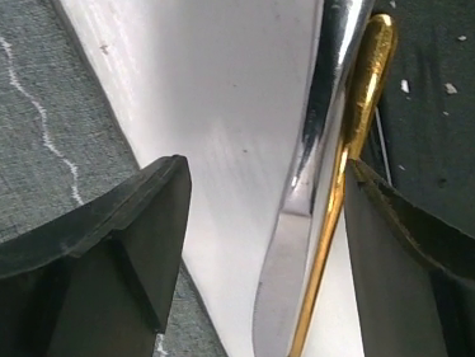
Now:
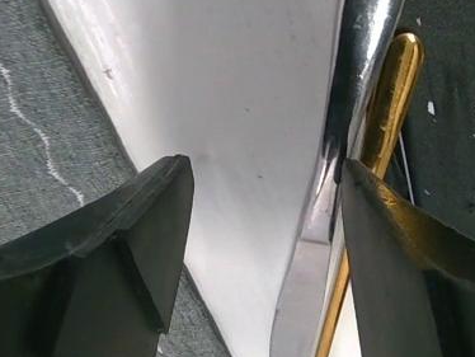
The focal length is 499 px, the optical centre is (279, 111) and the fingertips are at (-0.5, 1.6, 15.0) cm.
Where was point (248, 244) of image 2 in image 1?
[232, 216]
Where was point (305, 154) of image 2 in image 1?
[287, 127]
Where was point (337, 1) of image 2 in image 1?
out of view
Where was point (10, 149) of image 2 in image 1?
[8, 121]
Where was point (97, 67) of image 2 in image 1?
[94, 43]
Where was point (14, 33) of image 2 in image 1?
[17, 8]
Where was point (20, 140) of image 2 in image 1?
[19, 112]
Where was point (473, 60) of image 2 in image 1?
[443, 41]
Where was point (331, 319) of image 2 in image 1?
[312, 291]
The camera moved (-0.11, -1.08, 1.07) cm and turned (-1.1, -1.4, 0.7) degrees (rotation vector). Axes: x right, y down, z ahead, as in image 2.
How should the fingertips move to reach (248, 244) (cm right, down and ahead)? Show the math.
Match in image 1: (232, 216)
Lens distortion: small
With the camera's turn undone = (232, 216) rotated by (1.1, 1.4, -0.7) degrees = (246, 206)
Parallax in y = 206 - 244 = -38 px
Pixels from centre = 206 - 111 = 95 px
Depth = (focal length * move down - pixels from centre * move ahead) / parallax = (499 * (-1.08) - 95 * 1.07) / (-38) = (-538.92 - 101.65) / (-38) = -640.57 / (-38) = 16.9 cm
Right of the camera = (x - centre x) * depth / focal length = (248 - 279) * 16.9 / 499 = -1.0 cm
Down from the camera = (y - centre y) * depth / focal length = (244 - 111) * 16.9 / 499 = 4.5 cm
Offset = (right, down, depth) - fingertips = (-1.0, 4.5, 16.9) - (-0.5, 1.6, 15.0) = (-0.5, 2.9, 1.9) cm
Between the fingers? no
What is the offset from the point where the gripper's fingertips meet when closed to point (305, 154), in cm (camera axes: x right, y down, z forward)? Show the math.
Match in image 1: (287, 127)
Lens distortion: small
With the camera's turn undone = (287, 127) rotated by (1.1, 1.4, -0.7) degrees = (299, 117)
Parallax in y = 117 - 154 = -37 px
Pixels from centre = 117 - 111 = 6 px
Depth = (focal length * move down - pixels from centre * move ahead) / parallax = (499 * (-1.08) - 6 * 1.07) / (-37) = (-538.92 - 6.42) / (-37) = -545.34 / (-37) = 14.7 cm
Right of the camera = (x - centre x) * depth / focal length = (305 - 279) * 14.7 / 499 = 0.8 cm
Down from the camera = (y - centre y) * depth / focal length = (154 - 111) * 14.7 / 499 = 1.3 cm
Offset = (right, down, depth) - fingertips = (0.8, 1.3, 14.7) - (-0.5, 1.6, 15.0) = (1.3, -0.3, -0.3) cm
Between the fingers? yes
